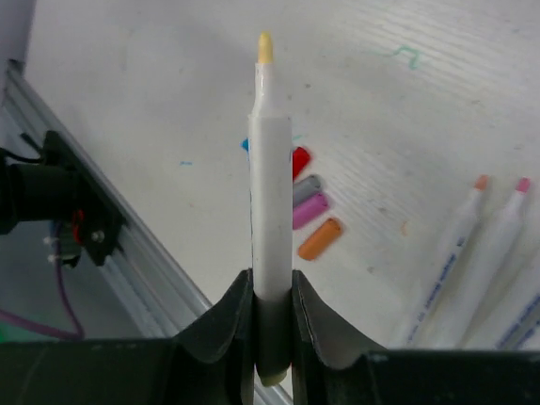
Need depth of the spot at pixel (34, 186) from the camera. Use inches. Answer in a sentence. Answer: In camera coordinates, the spot at pixel (34, 186) has a depth of 15.0 inches.
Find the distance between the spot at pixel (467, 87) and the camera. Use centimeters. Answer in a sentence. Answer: In this image, the depth of the spot at pixel (467, 87) is roughly 18.2 centimeters.
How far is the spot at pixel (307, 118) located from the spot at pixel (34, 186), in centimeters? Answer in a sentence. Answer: The spot at pixel (307, 118) and the spot at pixel (34, 186) are 30.3 centimeters apart.
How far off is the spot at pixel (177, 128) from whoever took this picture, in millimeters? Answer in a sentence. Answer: The camera is separated from the spot at pixel (177, 128) by 329 millimeters.
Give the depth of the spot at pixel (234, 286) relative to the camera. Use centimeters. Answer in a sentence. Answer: The z-distance from the camera to the spot at pixel (234, 286) is 11.2 centimeters.
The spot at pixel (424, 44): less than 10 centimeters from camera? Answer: no
